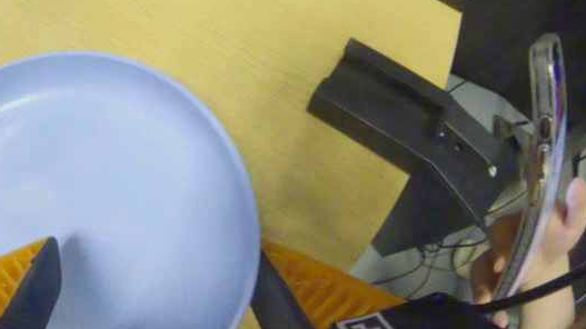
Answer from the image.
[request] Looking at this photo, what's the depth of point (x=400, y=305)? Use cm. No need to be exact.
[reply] About 10 centimeters
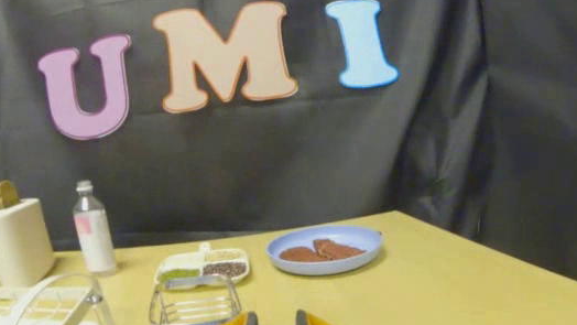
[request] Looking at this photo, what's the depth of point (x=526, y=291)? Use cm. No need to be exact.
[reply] About 39 centimeters
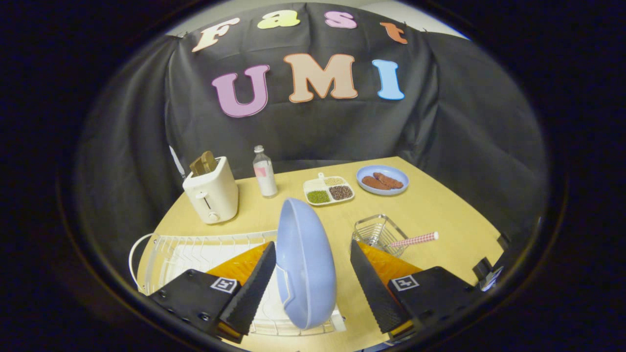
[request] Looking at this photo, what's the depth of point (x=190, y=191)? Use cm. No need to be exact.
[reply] About 34 centimeters
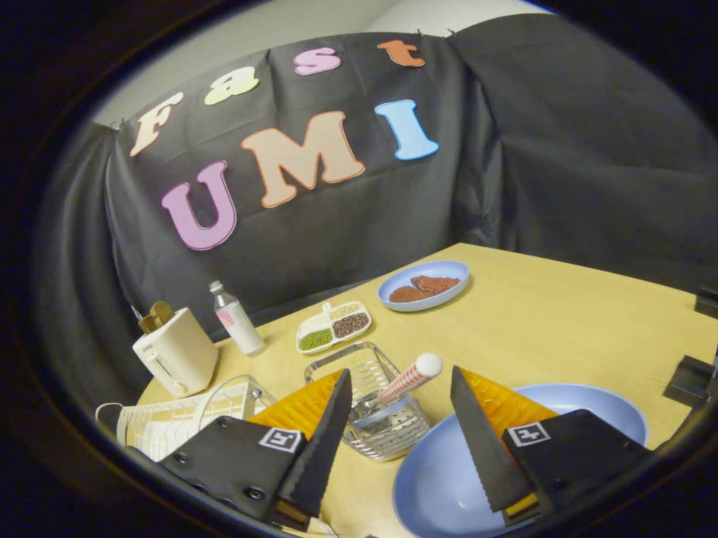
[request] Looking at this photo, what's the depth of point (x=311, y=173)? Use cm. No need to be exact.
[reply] About 78 centimeters
